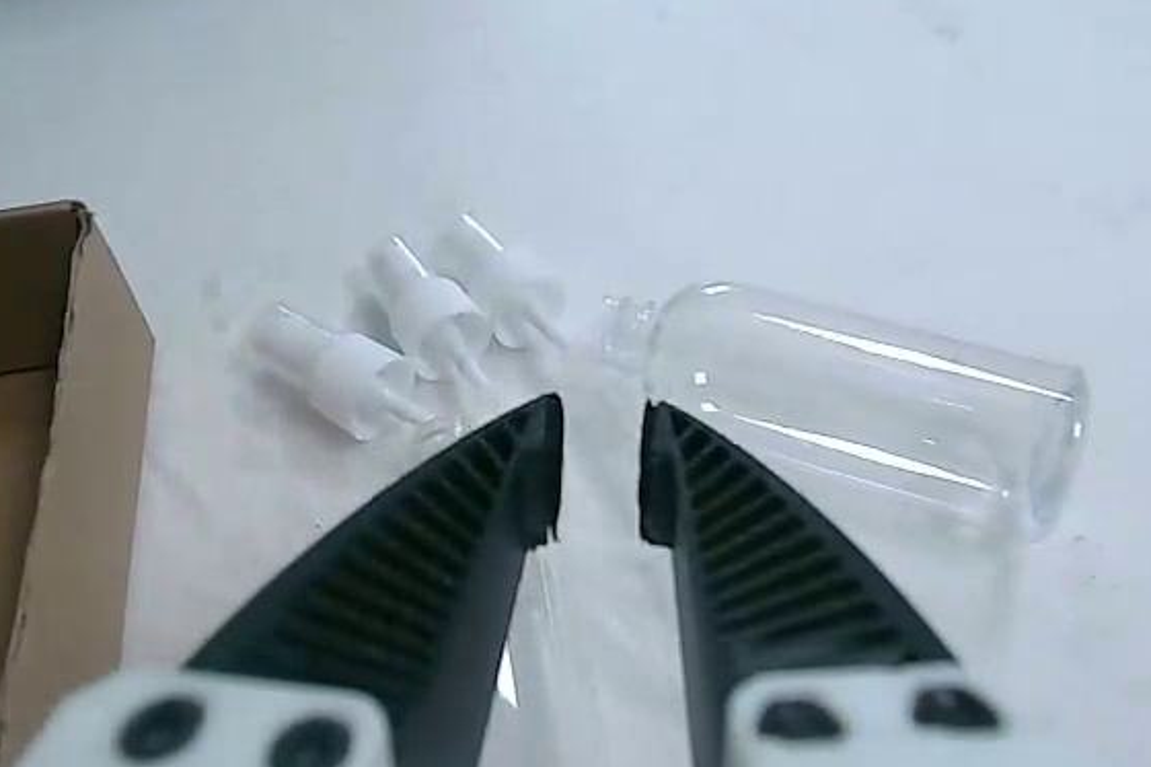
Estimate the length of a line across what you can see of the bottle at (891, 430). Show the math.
True size ≈ 11.6 cm
Edges: (611, 360), (1072, 476)
Size in the image = √((1072 − 611)² + (476 − 360)²) = 475 px
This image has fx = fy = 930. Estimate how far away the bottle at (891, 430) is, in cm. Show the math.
Depth = focal length × true size / size in the image = 930 × 11.6 / 475 = 22.7 cm
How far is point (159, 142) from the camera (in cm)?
32.2
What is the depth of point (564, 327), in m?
0.257
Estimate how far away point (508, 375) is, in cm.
24.6
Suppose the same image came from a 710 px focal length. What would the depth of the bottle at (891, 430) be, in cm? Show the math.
Depth = focal length × true size / size in the image = 710 × 11.6 / 475 = 17.3 cm
